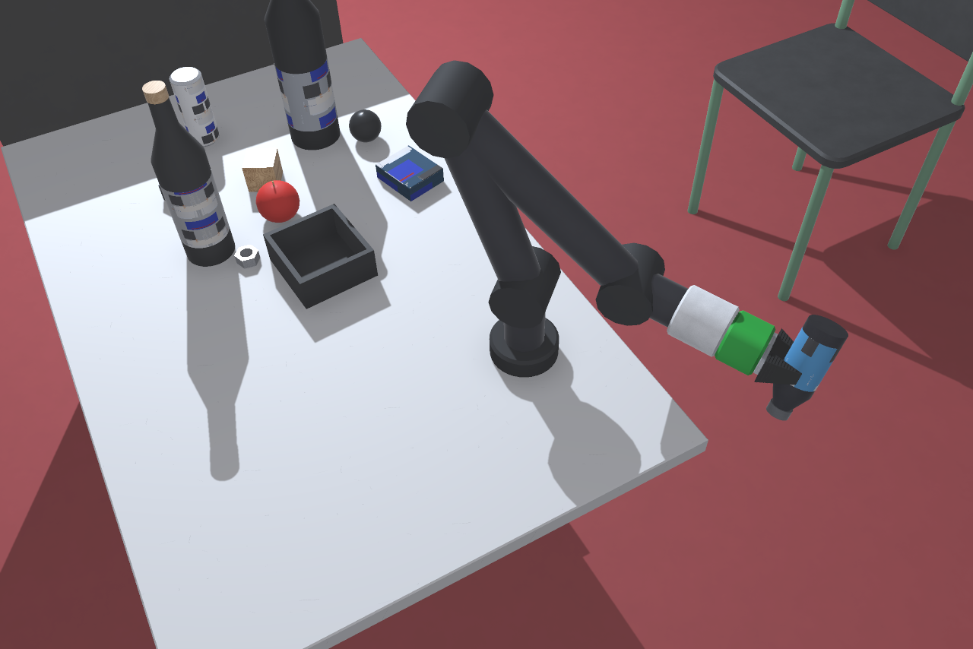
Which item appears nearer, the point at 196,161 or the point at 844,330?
the point at 844,330

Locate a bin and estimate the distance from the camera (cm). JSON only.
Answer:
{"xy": [319, 251], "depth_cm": 139.9}

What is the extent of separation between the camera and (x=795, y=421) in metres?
2.04

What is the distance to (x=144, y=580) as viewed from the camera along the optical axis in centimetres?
104.6

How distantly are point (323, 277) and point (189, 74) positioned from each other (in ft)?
1.58

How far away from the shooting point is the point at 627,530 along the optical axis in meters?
1.86

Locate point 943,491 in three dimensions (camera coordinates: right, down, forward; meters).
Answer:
(0.980, 0.358, 1.909)

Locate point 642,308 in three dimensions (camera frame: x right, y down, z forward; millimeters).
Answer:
(199, -21, 1134)

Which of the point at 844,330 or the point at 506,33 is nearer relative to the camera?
the point at 844,330

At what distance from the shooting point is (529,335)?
46.95 inches

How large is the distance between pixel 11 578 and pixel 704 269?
1769 millimetres

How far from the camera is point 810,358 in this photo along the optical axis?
1069 mm

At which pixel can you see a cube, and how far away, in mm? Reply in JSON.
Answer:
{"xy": [261, 167], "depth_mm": 1464}

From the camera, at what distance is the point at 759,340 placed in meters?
1.08

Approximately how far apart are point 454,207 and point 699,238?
1159 mm

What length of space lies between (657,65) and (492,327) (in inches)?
79.64

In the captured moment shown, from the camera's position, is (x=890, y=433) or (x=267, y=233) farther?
(x=890, y=433)

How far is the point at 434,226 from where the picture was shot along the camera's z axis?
1438 millimetres

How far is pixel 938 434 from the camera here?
6.575ft
